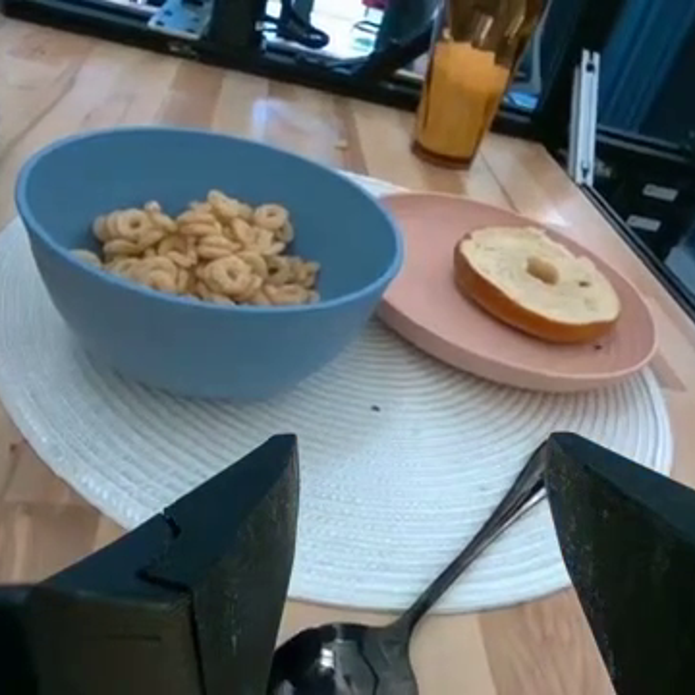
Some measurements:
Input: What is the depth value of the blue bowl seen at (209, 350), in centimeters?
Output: 21.6 centimeters or so.
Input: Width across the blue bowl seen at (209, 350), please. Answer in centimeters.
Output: Around 12.7 centimeters, I'd say.
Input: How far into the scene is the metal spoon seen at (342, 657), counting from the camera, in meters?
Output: Around 0.181 meters.
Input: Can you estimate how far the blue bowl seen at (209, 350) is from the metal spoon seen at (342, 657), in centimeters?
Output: About 10.7 centimeters.
